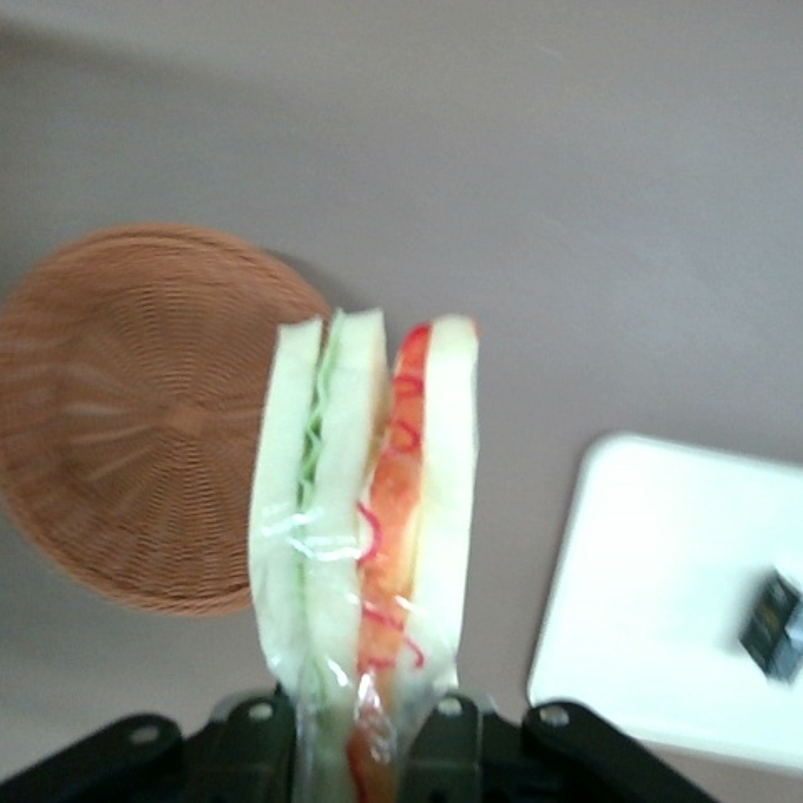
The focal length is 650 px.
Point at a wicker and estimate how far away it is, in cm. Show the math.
Pixel: (126, 360)
Edges: (85, 584), (183, 225)
Size in pixels = sqrt((183 - 85)**2 + (584 - 225)**2) = 372 px
Physical size ~ 28.4 cm
Depth = focal length * physical size / size in pixels = 650 * 28.4 / 372 = 49.6 cm
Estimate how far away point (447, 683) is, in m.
0.117
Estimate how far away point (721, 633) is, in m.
0.550
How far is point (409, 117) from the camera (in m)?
0.485
